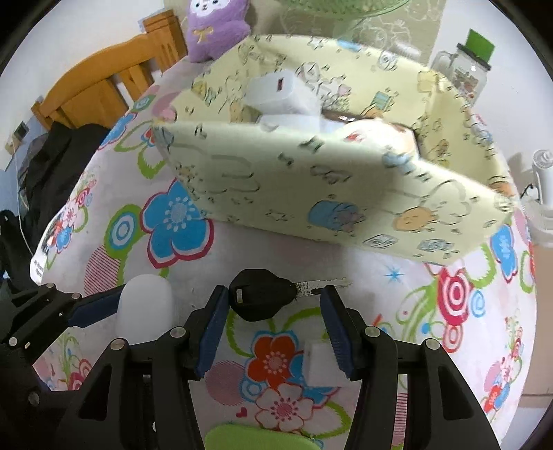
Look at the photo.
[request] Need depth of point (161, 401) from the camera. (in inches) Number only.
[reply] 1.6
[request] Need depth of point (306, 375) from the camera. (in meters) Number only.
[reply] 0.097
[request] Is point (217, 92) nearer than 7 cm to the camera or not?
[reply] no
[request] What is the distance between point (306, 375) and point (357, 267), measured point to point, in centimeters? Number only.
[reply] 8.7
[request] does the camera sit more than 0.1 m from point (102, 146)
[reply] yes
